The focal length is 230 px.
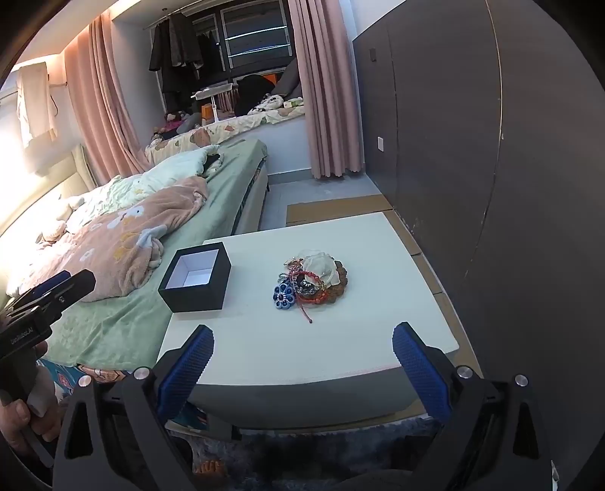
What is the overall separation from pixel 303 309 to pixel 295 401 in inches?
5.76

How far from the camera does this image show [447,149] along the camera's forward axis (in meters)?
0.660

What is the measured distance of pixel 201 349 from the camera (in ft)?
0.306

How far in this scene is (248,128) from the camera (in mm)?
1654

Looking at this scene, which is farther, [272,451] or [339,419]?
[272,451]

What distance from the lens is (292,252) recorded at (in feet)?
1.523

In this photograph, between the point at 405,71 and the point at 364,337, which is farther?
the point at 405,71

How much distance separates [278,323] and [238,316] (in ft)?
0.229

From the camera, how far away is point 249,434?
1.756 feet

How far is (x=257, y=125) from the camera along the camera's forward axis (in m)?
1.641

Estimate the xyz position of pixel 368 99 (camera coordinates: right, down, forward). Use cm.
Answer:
(47.1, -113.6, 132.6)

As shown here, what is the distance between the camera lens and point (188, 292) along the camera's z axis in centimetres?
34.4

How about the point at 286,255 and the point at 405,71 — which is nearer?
the point at 286,255

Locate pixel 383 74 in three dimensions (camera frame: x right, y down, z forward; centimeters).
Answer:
(46.2, -104.9, 95.2)

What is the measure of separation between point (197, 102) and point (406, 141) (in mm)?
2372

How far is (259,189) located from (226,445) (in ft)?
4.381

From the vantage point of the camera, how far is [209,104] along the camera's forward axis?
1587 mm

